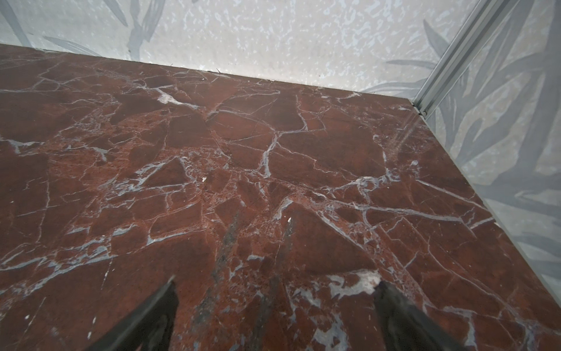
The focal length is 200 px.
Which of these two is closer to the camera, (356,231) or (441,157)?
(356,231)

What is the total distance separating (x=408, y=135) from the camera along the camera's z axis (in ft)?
1.039

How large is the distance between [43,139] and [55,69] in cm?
17.3

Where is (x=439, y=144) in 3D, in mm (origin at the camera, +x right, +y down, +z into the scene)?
(263, -49, 312)

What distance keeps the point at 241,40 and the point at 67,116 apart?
0.288 metres

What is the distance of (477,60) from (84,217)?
0.590m

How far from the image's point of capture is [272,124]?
29.3 centimetres

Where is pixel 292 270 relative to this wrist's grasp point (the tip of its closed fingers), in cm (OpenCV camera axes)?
(1.6, 2.5, 7.6)

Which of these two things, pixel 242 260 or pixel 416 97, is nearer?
pixel 242 260

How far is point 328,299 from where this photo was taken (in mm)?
161

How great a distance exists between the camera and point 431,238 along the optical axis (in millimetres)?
207

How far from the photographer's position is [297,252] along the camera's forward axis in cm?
18.1

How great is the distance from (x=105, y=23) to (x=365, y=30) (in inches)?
18.54

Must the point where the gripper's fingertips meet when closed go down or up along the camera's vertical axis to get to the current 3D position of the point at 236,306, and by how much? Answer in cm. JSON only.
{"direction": "down", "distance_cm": 4.2}

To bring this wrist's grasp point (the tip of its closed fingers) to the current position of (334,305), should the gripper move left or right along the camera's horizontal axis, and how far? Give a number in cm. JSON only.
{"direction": "right", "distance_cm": 4.9}

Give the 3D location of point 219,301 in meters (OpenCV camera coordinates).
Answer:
(-0.042, 0.089, 0.151)

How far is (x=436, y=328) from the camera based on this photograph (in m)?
0.065

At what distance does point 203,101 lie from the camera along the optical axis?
12.20 inches

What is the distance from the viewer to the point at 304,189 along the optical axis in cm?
22.7

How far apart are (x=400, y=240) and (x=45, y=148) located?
0.396 metres

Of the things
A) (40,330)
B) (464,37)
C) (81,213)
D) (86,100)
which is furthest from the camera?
(464,37)

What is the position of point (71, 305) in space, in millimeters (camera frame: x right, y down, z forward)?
(-144, 85, 139)

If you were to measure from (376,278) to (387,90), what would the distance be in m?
0.389

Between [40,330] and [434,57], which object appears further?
[434,57]

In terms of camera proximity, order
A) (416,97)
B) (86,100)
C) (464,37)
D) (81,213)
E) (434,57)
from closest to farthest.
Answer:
(81,213) → (86,100) → (464,37) → (434,57) → (416,97)

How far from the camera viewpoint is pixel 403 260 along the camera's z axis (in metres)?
0.189

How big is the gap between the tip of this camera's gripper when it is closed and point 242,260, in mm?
84
